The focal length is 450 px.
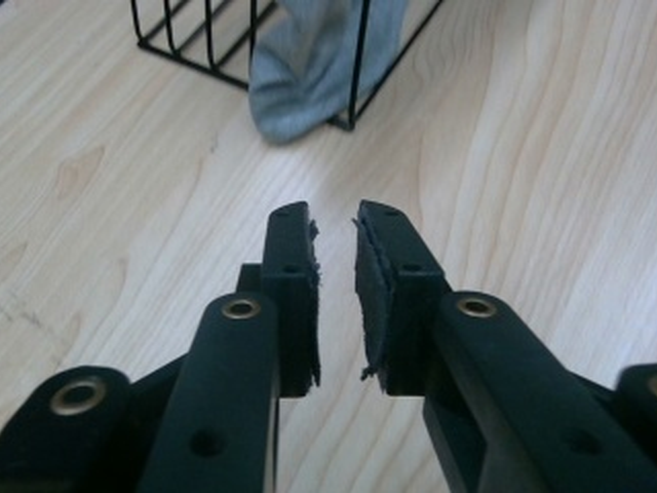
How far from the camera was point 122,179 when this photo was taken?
0.759ft

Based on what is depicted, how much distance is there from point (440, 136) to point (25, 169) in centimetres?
22.9

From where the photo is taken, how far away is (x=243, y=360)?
0.206 feet

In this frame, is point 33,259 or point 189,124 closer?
point 33,259

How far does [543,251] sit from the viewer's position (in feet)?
0.614

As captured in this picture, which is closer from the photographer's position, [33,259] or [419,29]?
[33,259]

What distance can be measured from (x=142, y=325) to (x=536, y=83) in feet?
0.722

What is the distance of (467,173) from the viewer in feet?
0.680

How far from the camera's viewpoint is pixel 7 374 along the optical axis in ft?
0.627

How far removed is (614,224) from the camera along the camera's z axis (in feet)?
0.616

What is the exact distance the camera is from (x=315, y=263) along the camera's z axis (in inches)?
3.57

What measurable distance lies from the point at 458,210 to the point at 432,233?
0.016 meters

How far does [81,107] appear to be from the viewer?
25.9 centimetres

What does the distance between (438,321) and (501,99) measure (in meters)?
0.180

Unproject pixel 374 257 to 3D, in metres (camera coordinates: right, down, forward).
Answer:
(0.009, 0.002, 0.091)

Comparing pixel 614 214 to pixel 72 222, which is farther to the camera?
pixel 72 222

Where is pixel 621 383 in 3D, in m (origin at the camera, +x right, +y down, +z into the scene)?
(0.041, 0.019, 0.064)
